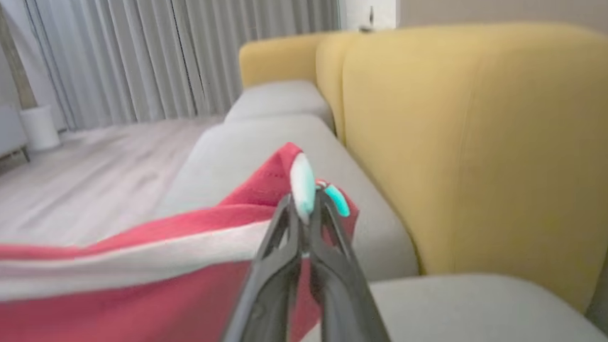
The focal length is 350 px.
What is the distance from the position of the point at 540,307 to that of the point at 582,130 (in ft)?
0.862

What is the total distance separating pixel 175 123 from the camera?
3.372 m

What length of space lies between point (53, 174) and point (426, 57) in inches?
100.13

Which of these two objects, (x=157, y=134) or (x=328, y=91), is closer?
(x=328, y=91)

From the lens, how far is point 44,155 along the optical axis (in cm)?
279.9

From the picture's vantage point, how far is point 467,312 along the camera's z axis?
0.423 m

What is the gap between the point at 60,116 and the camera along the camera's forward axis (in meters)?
3.523

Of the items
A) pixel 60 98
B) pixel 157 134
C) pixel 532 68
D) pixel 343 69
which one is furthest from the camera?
pixel 60 98

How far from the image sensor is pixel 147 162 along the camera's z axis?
91.84 inches

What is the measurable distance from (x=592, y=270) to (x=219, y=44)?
343.3 cm

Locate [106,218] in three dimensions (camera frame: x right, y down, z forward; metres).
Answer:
(-0.917, 0.223, 1.603)

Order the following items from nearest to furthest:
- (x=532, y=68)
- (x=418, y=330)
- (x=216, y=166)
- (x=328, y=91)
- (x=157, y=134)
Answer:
(x=418, y=330), (x=532, y=68), (x=216, y=166), (x=328, y=91), (x=157, y=134)

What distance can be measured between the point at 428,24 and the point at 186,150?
1790 millimetres

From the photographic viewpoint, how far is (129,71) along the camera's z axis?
11.304ft

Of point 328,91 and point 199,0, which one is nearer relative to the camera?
point 328,91

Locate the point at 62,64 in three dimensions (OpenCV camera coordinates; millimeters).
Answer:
(-2369, -1043, 3375)

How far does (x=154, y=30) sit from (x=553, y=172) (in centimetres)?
361.4

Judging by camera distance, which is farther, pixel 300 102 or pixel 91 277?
pixel 300 102

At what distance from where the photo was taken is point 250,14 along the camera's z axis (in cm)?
335.0

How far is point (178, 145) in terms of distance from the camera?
262.5cm

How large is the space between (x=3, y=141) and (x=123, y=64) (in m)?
1.364

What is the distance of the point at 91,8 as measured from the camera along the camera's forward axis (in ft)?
10.583

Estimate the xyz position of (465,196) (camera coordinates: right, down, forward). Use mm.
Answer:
(252, 41, 546)
